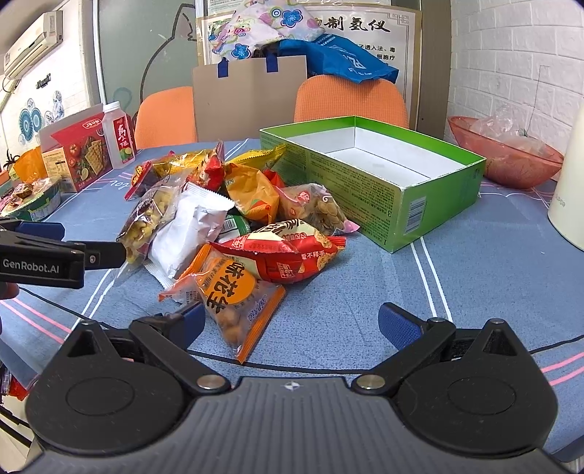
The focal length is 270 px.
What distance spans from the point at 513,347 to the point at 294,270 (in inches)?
6.05

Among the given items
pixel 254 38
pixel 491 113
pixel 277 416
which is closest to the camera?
pixel 277 416

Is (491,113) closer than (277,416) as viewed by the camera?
No

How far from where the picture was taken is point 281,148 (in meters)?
0.342

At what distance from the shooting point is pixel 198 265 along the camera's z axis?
19.3cm

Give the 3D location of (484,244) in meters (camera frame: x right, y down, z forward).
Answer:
(0.213, 0.008, 0.253)

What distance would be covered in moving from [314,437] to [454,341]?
0.062 metres

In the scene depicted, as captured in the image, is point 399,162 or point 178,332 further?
point 399,162

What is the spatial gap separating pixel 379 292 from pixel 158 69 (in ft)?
4.661

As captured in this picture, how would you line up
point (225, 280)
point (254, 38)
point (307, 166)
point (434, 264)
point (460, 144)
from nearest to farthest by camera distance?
point (225, 280) < point (434, 264) < point (307, 166) < point (460, 144) < point (254, 38)

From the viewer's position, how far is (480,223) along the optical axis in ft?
0.934

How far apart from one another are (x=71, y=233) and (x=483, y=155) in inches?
25.69

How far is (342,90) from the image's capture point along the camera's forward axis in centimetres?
73.2

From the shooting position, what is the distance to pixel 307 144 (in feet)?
1.504

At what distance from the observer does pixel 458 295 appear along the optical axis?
0.658 ft

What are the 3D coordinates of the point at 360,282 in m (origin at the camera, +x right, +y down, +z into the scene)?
(0.055, 0.038, 0.223)

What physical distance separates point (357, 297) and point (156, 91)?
141.3 cm

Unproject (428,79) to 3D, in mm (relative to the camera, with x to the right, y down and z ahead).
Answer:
(555, -660, 897)

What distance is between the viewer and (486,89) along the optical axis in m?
0.596

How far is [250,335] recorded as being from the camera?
0.564ft

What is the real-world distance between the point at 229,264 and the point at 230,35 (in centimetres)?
100.3

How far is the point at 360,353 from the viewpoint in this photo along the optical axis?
0.548 ft

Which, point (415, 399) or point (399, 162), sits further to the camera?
point (399, 162)
